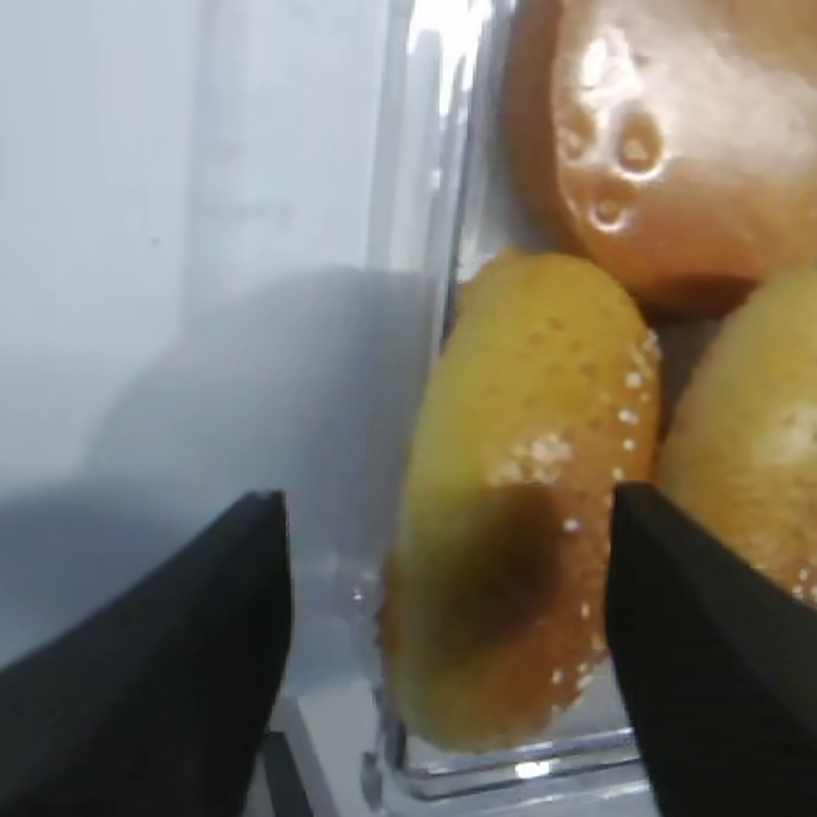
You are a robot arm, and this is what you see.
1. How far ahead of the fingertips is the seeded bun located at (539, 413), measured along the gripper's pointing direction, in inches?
0.5 inches
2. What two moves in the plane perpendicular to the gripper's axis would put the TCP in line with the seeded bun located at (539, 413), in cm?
1.3 centimeters to the right; 2.1 centimeters up
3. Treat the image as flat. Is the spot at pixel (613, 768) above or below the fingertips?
below
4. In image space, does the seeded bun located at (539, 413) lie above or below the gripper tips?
above
